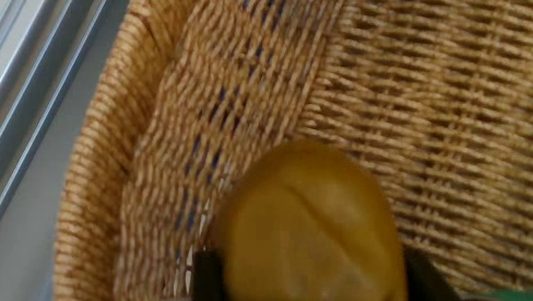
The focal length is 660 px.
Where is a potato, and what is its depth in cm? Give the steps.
Position in the image: (317, 262)
Edges: (229, 298), (401, 243)
Apparent size = √((401 − 229)² + (298 − 243)²) = 181 px
Real size ≈ 4.4 cm
Distance from the camera = focal length × real size / apparent size = 660 × 4.4 / 181 = 16.0 cm
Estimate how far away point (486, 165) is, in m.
0.221
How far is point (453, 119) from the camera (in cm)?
22.6
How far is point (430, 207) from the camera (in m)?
0.221
